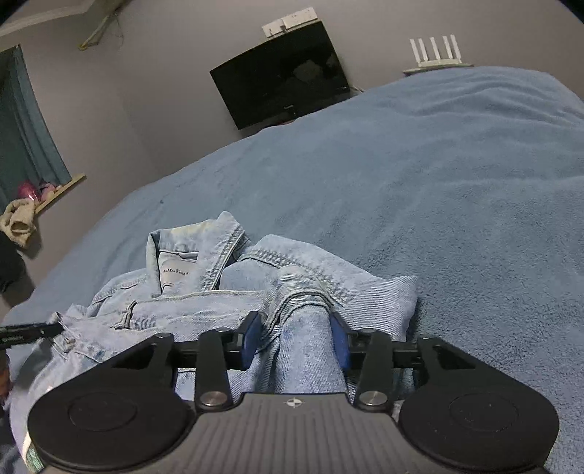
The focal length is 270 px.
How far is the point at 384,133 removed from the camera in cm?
42.2

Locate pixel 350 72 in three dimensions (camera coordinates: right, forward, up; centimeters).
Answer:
(32.0, 135.3, 110.3)

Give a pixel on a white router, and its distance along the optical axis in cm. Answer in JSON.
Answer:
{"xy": [434, 51], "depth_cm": 111.4}

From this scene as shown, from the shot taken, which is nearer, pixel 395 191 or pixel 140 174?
pixel 395 191

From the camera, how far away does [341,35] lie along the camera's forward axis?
1202 millimetres

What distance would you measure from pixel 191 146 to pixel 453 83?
6.312 ft

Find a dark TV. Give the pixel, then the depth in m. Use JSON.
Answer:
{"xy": [281, 88], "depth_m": 1.444}

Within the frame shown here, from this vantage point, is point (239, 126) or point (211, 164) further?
point (239, 126)

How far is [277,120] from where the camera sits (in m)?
1.599

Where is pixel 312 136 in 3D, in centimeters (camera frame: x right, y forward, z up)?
(3.1, 53.3, 24.8)

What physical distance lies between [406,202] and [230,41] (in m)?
1.776

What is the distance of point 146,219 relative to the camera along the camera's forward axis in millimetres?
564

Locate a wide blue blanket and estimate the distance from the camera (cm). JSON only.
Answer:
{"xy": [438, 182], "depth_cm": 27.2}

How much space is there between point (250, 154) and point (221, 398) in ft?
1.976

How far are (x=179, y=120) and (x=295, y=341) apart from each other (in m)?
2.146

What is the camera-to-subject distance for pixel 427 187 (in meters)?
0.276

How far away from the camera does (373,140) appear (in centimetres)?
41.4

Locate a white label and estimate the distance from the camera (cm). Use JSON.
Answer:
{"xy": [175, 272], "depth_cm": 30.2}

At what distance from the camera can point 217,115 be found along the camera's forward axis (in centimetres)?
169.4

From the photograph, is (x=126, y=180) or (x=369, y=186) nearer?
(x=369, y=186)

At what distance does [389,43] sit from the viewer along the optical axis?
1173 millimetres
